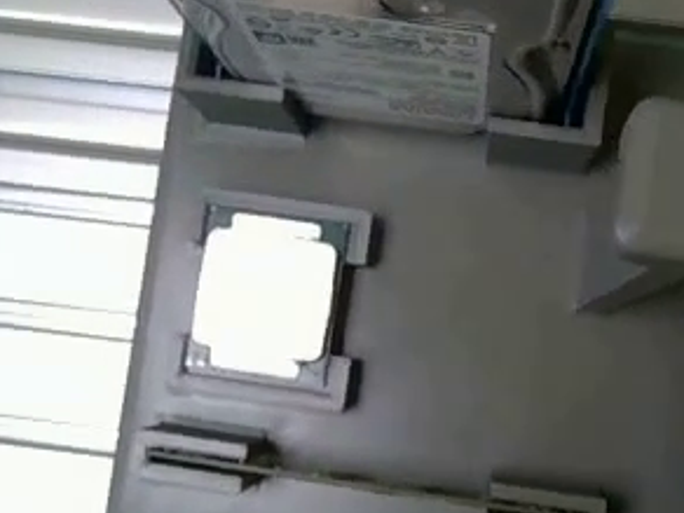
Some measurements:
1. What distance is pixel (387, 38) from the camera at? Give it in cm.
22.6 centimetres
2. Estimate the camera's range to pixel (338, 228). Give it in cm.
29.9 centimetres
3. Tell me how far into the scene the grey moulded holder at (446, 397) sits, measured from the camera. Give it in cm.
29.7 centimetres
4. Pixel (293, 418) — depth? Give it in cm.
30.3 centimetres
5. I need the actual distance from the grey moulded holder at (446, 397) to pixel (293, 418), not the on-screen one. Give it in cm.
5.0 centimetres
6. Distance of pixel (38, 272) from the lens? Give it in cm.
33.1 centimetres
